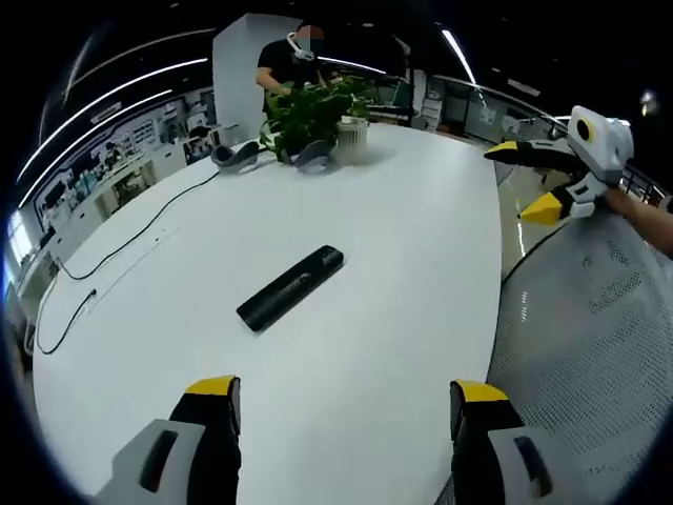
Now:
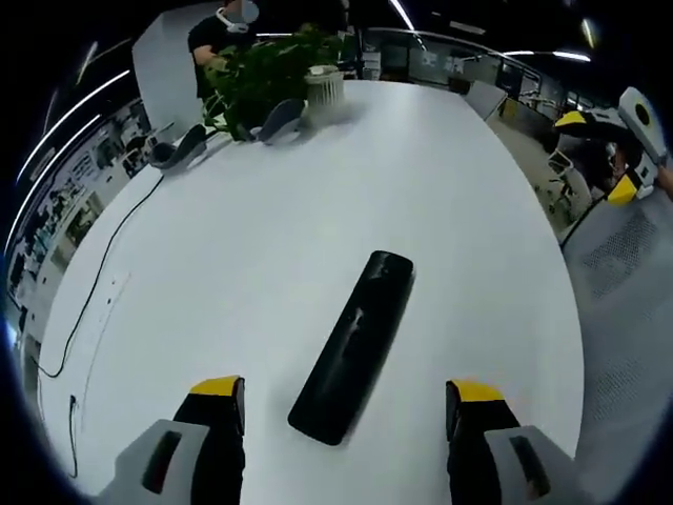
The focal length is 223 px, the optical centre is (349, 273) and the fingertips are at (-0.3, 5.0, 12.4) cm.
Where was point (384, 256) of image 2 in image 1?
[329, 250]
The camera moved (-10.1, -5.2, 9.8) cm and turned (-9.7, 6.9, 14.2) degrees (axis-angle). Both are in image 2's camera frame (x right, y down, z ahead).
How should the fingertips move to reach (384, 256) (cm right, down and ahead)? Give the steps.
In image 1: (329, 250)
Lens distortion: small
Without the rotation = (329, 250) rotated by (9.7, -6.9, -14.2) degrees = (290, 220)
Shift in x = 290 − 384 = -94 px
Pixels from centre = 290 − 349 = -59 px
Depth = (focal length × move right − pixels from centre × move ahead) / shift = (223 × (-10.1) − (-59) × 9.8) / (-94) = (-2252.3 − (-578.2)) / (-94) = -1674.1 / (-94) = 17.8 cm
Right of the camera = (x − centre x) × depth / focal length = (384 − 349) × 17.8 / 223 = 2.8 cm
Down from the camera = (y − centre y) × depth / focal length = (256 − 273) × 17.8 / 223 = -1.4 cm
Offset = (right, down, depth) − fingertips = (2.8, -1.4, 17.8) − (-0.3, 5.0, 12.4) = (3.1, -6.4, 5.4) cm
Between the fingers? no
